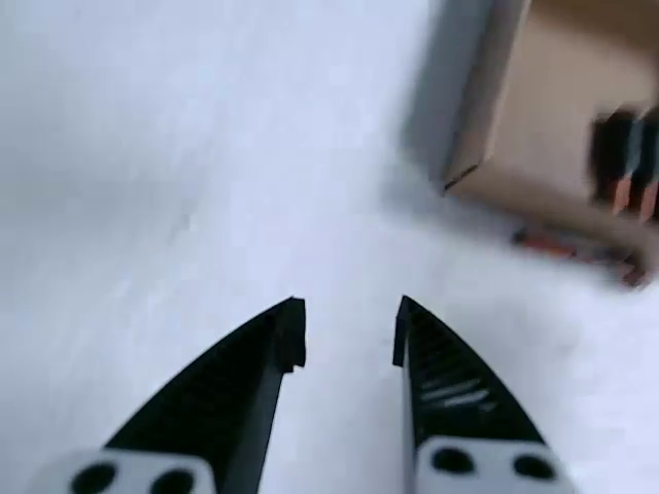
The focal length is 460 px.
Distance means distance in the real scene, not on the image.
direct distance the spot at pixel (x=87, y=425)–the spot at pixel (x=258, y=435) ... 155 millimetres.
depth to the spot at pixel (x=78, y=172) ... 234 millimetres.
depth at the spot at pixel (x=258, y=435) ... 96 millimetres.
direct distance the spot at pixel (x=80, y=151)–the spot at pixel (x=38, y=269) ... 62 millimetres.
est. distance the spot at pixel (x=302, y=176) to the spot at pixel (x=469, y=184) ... 89 millimetres.
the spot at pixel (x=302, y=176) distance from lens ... 254 millimetres.
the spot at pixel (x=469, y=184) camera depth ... 243 millimetres.
